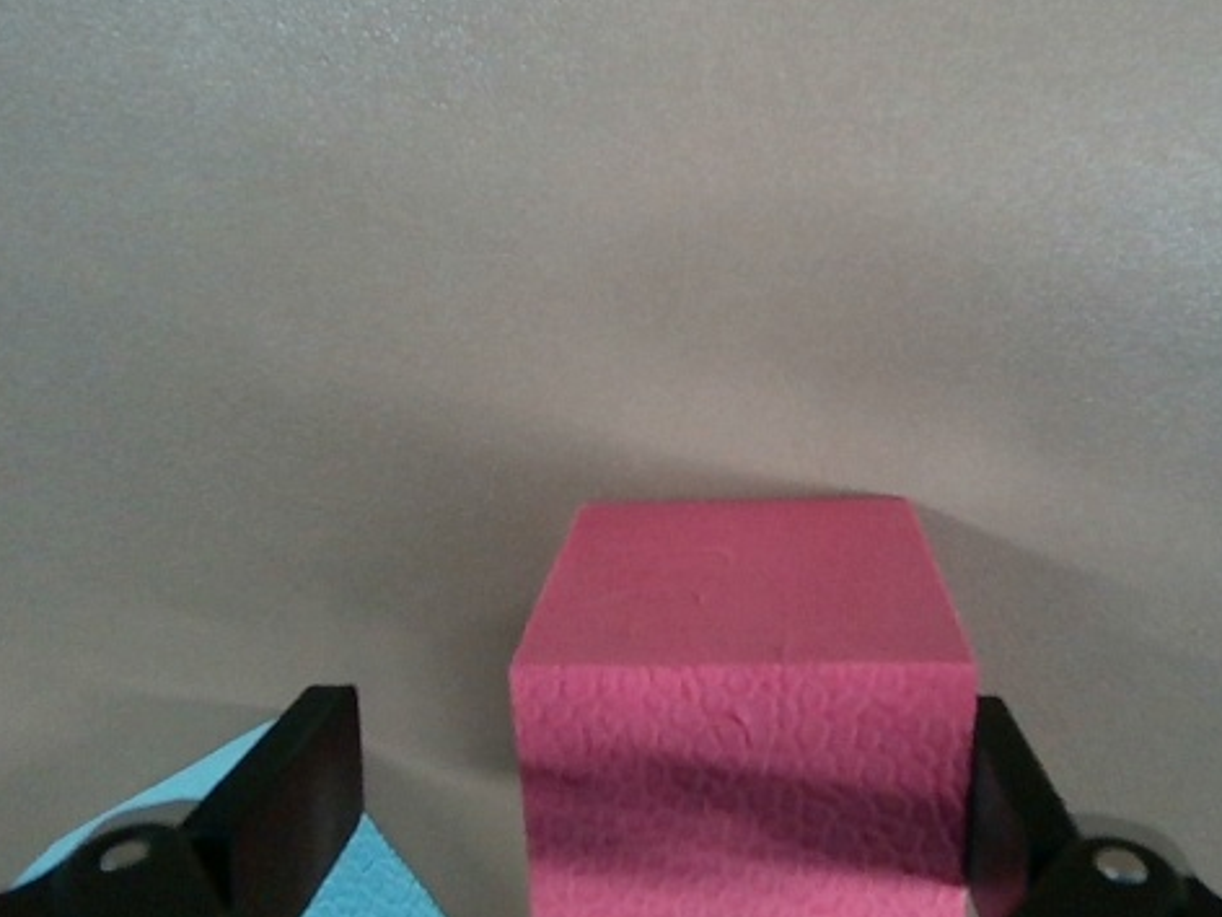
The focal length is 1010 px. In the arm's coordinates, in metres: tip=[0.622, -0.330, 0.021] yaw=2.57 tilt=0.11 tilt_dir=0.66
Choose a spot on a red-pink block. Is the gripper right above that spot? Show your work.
Red-pink block: pixel (744, 729)
Going straight down, the gripper lands at: (657, 745)
Gap right in the picture ≈ 0.015 m
Gap up in the picture ≈ 0.023 m
Picture right, in the arm's axes = (cos(yaw), sin(yaw)) = (cos(2.57), sin(2.57)) = (-0.841, 0.541)
Picture up, in the arm's axes = (-sin(yaw), cos(yaw)) = (-0.541, -0.841)
Move = gap right × picture right + gap up × picture up = 0.015 × (-0.841, 0.541) + 0.023 × (-0.541, -0.841) = (-0.025, -0.011) m
New position = tip + move = (0.622, -0.330) + (-0.025, -0.011) = (0.597, -0.341) m
Length of the move = √((-0.025)² + (-0.011)²) = 0.027 m
Lined up (within 0.02 m)? 0.027 ≥ 0.02, so no
